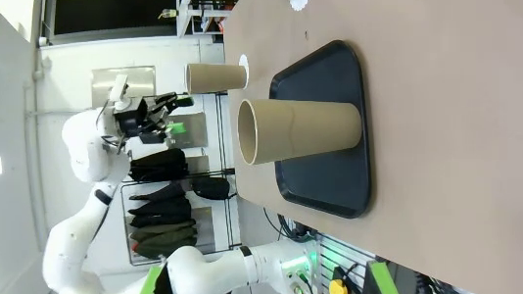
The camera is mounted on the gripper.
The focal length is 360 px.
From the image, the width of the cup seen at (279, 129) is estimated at 71 millimeters.
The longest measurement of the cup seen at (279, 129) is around 173 millimeters.
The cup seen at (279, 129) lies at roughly 429 millimeters from the camera.
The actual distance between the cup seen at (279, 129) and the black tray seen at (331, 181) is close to 192 millimeters.
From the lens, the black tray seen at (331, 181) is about 581 millimeters away.
